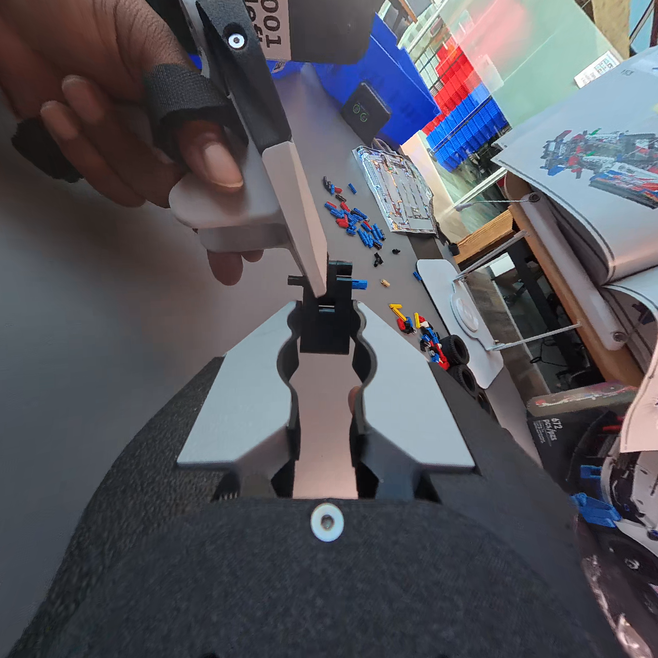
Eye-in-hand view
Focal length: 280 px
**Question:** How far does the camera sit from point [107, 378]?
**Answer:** around 140 mm

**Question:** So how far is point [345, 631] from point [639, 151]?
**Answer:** around 484 mm

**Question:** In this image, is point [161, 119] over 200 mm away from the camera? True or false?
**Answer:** false

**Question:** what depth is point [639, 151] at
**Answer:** around 299 mm

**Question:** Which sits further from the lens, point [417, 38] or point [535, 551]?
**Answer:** point [417, 38]

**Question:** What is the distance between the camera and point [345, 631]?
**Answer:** around 38 mm

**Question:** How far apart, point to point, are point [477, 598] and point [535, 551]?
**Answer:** around 17 mm

